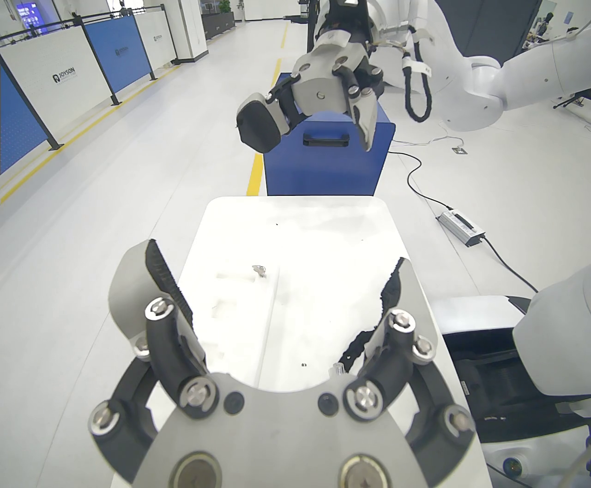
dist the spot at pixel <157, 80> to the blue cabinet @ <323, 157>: 526.8 cm
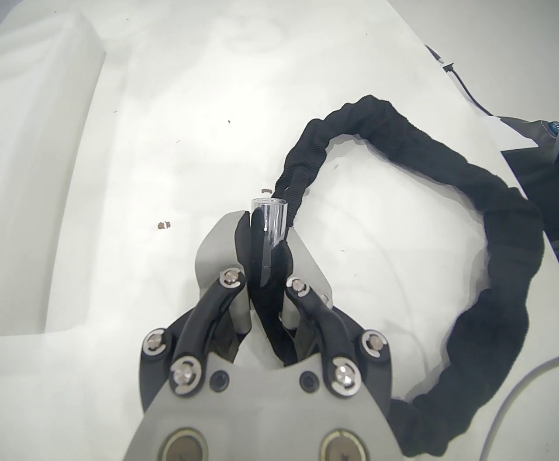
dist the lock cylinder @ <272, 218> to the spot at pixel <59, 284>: 15.7 cm
